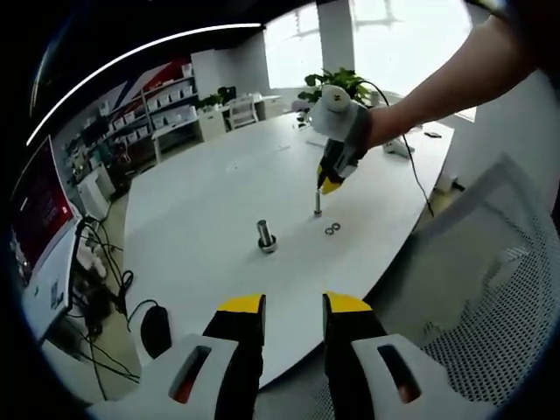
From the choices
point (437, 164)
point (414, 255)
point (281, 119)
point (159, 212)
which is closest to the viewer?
point (414, 255)

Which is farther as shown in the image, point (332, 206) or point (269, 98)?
point (269, 98)

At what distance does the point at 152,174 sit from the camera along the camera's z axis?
796mm

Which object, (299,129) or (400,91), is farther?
(400,91)

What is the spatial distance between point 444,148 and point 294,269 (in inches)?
41.70

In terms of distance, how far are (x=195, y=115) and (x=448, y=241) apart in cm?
356.1

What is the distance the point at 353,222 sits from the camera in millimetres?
397

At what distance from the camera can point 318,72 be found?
2.62 m

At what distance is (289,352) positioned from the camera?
21.3 centimetres

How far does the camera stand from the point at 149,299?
27.4 centimetres

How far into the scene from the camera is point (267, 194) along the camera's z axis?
511mm

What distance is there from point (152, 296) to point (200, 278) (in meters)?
0.13

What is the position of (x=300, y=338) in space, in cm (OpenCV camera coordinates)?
(1.3, 18.5, 22.9)

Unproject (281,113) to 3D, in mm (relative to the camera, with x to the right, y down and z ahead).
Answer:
(-202, -1871, 3142)

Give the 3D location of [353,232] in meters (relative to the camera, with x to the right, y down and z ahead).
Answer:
(0.129, 0.041, 0.377)

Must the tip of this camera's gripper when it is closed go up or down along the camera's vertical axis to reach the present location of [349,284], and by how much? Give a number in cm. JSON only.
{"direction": "down", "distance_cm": 7.2}

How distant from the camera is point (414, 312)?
21.8 centimetres

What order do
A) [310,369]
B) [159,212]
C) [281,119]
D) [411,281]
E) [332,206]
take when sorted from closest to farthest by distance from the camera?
[310,369] < [411,281] < [332,206] < [159,212] < [281,119]

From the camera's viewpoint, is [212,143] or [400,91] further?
[400,91]

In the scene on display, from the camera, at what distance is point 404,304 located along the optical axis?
0.24m

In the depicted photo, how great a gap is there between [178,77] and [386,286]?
236.90 inches

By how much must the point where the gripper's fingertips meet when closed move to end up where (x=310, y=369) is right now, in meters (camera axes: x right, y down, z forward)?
(0.028, 0.174, 0.070)

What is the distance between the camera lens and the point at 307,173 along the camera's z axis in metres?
0.58

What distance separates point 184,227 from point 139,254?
162mm

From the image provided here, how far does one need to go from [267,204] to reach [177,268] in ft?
0.90

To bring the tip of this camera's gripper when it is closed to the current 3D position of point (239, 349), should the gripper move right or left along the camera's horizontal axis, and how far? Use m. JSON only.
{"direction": "left", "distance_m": 0.018}

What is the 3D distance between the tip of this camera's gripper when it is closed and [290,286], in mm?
190
